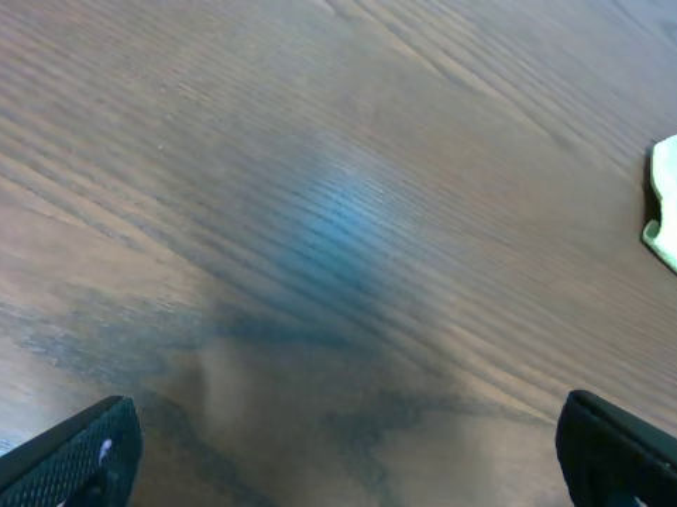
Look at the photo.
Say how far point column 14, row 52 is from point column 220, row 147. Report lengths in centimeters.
8.7 cm
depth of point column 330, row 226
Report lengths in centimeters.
20.8 cm
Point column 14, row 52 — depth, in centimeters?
18.2 cm
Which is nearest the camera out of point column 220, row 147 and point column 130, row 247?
Point column 130, row 247
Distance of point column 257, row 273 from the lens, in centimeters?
18.6 cm
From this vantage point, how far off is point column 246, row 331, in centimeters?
17.5 cm
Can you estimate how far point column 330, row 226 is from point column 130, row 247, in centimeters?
8.3 cm
